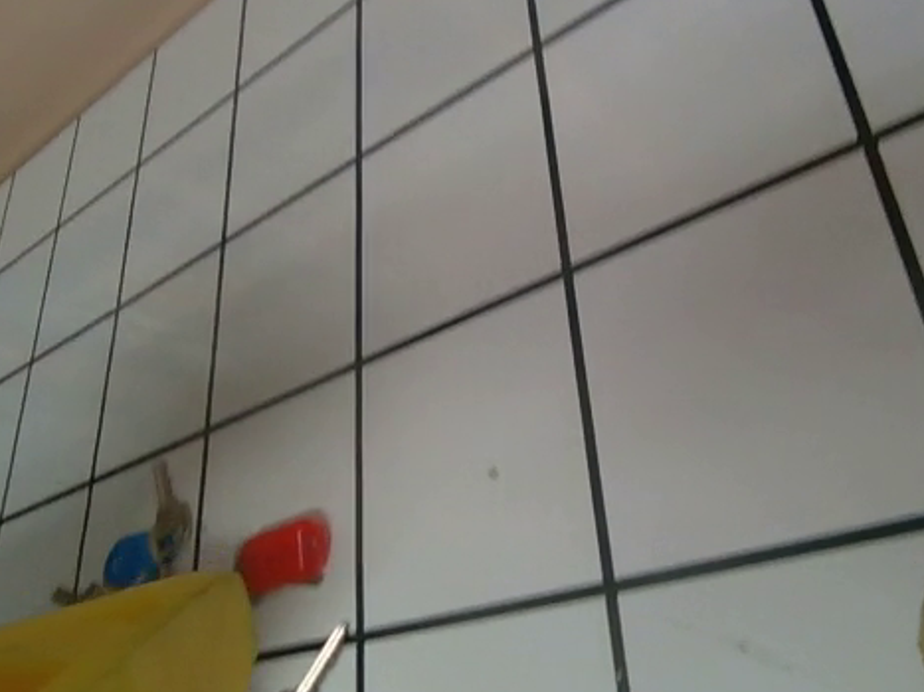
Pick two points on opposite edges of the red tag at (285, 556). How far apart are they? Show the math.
True span ≈ 2.4 cm
Edges: (275, 525), (296, 587)
Apparent span = √((296 - 275)² + (587 - 525)²) = 65 px
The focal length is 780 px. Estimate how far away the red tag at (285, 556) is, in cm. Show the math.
Depth = focal length · true span / apparent span = 780 · 2.4 / 65 = 28.8 cm
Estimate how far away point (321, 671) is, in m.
0.27
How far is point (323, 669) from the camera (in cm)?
26.6
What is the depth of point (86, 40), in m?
0.56
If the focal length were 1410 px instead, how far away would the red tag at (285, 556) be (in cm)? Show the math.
Depth = focal length · true span / apparent span = 1410 · 2.4 / 65 = 52.1 cm
